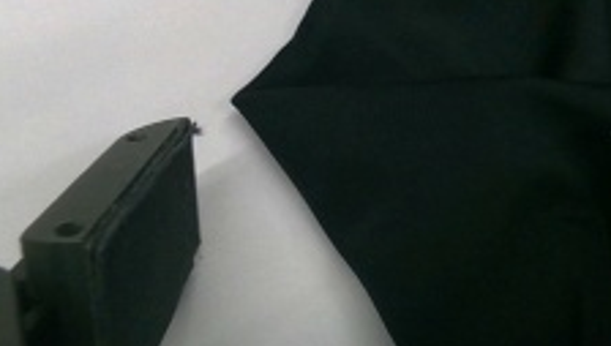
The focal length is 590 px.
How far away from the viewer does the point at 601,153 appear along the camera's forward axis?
90 millimetres

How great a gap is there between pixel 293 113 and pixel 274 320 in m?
0.04

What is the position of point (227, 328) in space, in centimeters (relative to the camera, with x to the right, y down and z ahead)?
(-1.2, 2.5, 9.9)

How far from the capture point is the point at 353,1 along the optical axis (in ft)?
0.39

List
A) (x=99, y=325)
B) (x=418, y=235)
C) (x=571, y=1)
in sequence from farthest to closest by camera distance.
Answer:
(x=571, y=1), (x=418, y=235), (x=99, y=325)

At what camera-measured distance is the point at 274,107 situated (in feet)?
0.36

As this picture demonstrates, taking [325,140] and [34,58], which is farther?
[34,58]

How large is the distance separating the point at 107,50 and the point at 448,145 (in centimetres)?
7.4

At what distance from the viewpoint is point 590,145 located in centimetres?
9.0

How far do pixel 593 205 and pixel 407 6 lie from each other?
0.06 meters

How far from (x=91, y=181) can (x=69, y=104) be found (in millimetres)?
50

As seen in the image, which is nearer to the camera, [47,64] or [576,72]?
[576,72]

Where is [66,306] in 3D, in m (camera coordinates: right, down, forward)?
(-0.025, 0.014, 0.064)

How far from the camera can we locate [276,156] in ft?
0.36

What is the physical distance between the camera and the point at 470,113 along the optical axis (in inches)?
3.62

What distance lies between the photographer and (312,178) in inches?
4.13

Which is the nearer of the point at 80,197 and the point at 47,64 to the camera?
the point at 80,197

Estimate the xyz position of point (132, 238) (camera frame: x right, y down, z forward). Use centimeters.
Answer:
(-2.0, 0.7, 7.1)

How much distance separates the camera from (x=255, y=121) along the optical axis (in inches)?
4.37

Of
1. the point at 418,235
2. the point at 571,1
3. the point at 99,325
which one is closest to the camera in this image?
the point at 99,325

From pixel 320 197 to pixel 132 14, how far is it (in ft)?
0.20

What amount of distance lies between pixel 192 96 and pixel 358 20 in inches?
1.44

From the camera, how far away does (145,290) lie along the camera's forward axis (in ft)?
0.25
